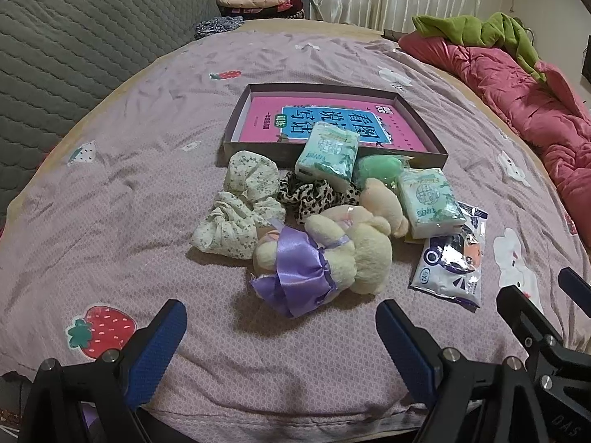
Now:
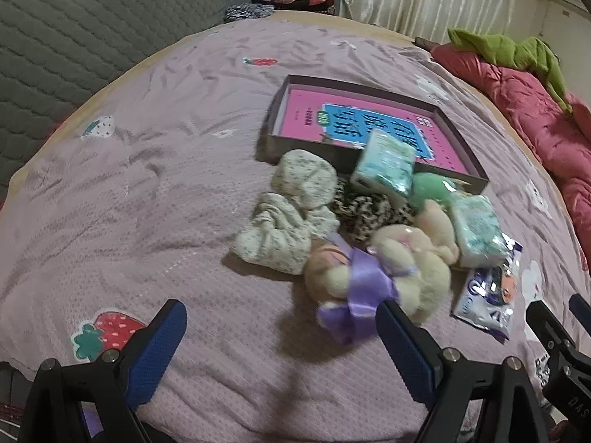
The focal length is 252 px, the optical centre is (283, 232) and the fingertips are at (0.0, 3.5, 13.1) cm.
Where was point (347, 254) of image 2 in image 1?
[280, 234]
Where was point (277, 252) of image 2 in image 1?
[226, 240]
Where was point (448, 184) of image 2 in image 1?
[398, 163]
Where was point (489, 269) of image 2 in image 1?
[447, 238]
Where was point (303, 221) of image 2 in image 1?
[250, 212]
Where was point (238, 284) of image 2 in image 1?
[199, 272]
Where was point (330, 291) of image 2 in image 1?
[262, 264]
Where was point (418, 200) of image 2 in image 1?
[363, 181]
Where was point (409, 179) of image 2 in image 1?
[351, 162]
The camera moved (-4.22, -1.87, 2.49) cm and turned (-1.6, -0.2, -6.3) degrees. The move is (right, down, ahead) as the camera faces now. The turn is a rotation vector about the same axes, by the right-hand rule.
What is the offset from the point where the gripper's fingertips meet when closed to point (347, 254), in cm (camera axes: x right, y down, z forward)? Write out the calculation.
Same point in image 1: (280, 234)
Lens distortion: small
Without the rotation = (280, 234) rotated by (1.6, 0.2, 6.3) degrees = (281, 227)
Parallax in x = 281 - 347 = -66 px
Pixels from centre = 281 - 283 = -2 px
Depth = (focal length × move right - pixels from centre × move ahead) / parallax = (252 × (-4.22) - (-2) × 2.49) / (-66) = (-1063.44 - (-4.98)) / (-66) = -1058.46 / (-66) = 16.0 cm
Right of the camera = (x - centre x) × depth / focal length = (347 - 283) × 16.0 / 252 = 4.1 cm
Down from the camera = (y - centre y) × depth / focal length = (254 - 232) × 16.0 / 252 = 1.4 cm
From the fingertips = (right, down, depth) - fingertips = (4.1, 1.4, 16.0) - (0.0, 3.5, 13.1) = (4.1, -2.1, 2.9) cm
Would the fingertips close on that exact spot? no
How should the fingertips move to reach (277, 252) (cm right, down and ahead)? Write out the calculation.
Same point in image 1: (226, 240)
Lens distortion: small
Without the rotation = (226, 240) rotated by (1.6, 0.2, 6.3) degrees = (227, 227)
Parallax in x = 227 - 277 = -50 px
Pixels from centre = 227 - 283 = -56 px
Depth = (focal length × move right - pixels from centre × move ahead) / parallax = (252 × (-4.22) - (-56) × 2.49) / (-50) = (-1063.44 - (-139.44)) / (-50) = -924 / (-50) = 18.5 cm
Right of the camera = (x - centre x) × depth / focal length = (277 - 283) × 18.5 / 252 = -0.4 cm
Down from the camera = (y - centre y) × depth / focal length = (252 - 232) × 18.5 / 252 = 1.5 cm
From the fingertips = (right, down, depth) - fingertips = (-0.4, 1.5, 18.5) - (0.0, 3.5, 13.1) = (-0.4, -2.0, 5.4) cm
Would the fingertips close on that exact spot? no
